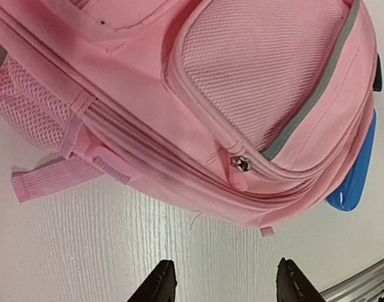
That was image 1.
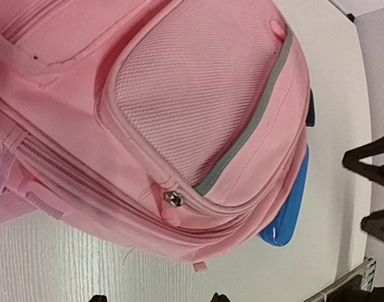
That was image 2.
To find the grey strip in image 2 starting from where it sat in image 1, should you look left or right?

Left.

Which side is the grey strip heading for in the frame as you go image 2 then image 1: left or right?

Right.

